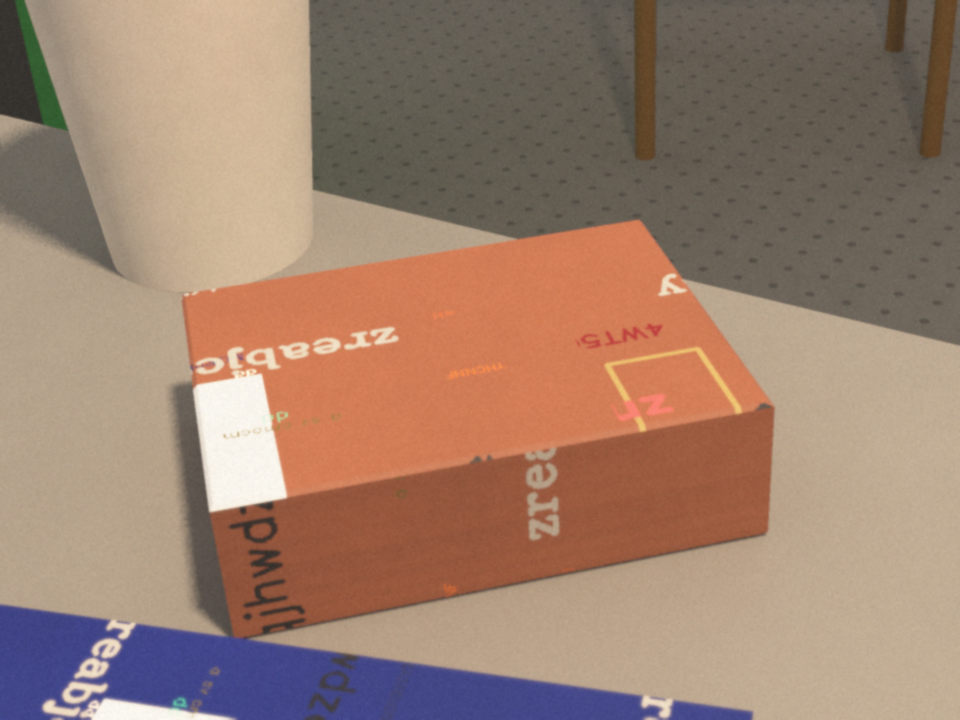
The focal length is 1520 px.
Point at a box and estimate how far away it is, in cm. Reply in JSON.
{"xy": [467, 424], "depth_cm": 25.3}
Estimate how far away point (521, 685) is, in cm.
19.8
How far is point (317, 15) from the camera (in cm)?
264.8
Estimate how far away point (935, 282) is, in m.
1.757
